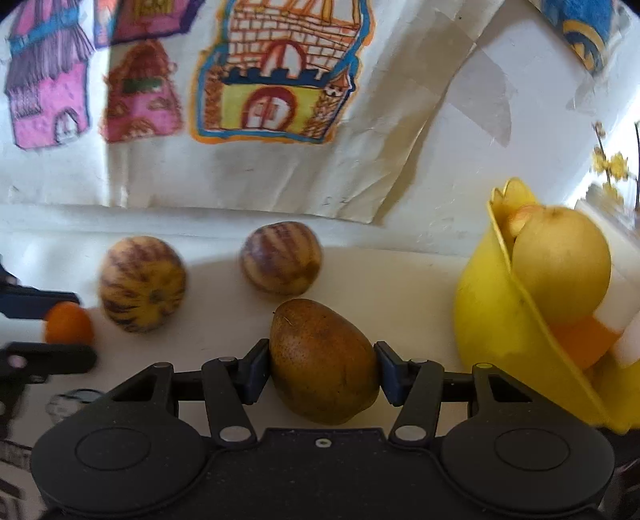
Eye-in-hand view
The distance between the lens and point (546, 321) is 0.112 m.
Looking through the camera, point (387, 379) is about 0.110 m away.
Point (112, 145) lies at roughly 0.124 m from the camera.
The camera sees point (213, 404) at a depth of 0.067 m.
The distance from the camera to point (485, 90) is 0.148 m.
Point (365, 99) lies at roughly 0.143 m from the camera.
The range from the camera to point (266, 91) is 0.130 m.
